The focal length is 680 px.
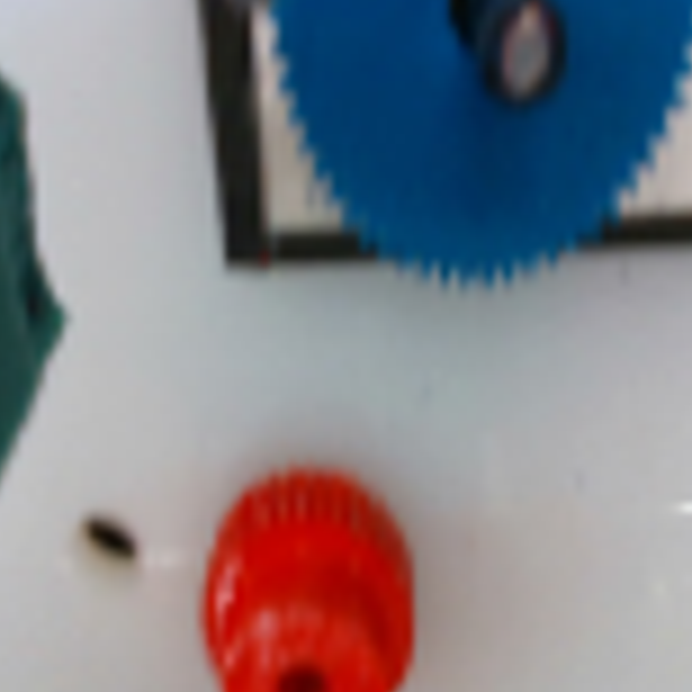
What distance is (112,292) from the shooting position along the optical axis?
1.094 feet

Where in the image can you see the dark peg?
(525, 40)

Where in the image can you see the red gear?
(310,597)

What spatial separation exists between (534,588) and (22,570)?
11.87 inches

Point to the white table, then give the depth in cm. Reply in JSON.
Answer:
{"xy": [561, 480], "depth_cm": 33.7}

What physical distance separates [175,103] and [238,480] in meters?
0.192

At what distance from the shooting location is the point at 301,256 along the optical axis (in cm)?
31.4

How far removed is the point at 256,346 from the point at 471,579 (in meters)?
0.168

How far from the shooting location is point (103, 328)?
0.339 m

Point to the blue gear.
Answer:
(471, 130)

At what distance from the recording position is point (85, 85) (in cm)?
30.3

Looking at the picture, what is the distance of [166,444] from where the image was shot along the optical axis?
35.3cm

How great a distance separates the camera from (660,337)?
317 mm

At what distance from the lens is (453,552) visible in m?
0.345

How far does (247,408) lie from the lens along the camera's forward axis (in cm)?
34.2

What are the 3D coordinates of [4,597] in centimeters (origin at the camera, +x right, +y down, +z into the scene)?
(-21.6, 15.8, 38.6)

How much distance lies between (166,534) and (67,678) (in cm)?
14.0

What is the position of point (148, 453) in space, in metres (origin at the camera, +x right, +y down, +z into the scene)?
(-0.107, 0.058, 0.355)
